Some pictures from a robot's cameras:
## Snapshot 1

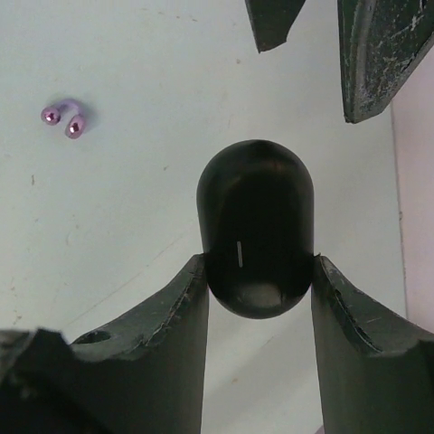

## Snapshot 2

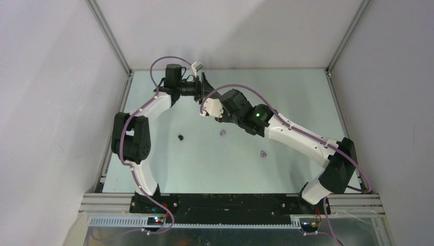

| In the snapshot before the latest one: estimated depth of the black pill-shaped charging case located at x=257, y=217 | 12.4cm. |
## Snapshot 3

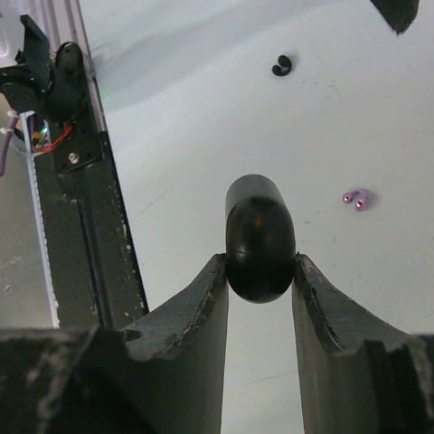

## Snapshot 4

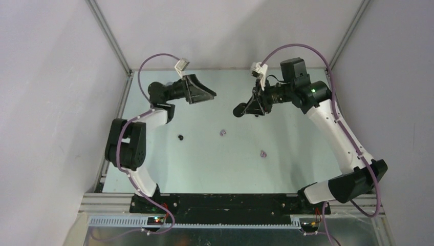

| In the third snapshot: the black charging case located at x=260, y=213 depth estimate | 12.8cm. |
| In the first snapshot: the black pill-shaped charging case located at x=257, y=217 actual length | 6.2cm. |
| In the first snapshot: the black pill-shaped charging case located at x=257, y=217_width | 3.8cm. |
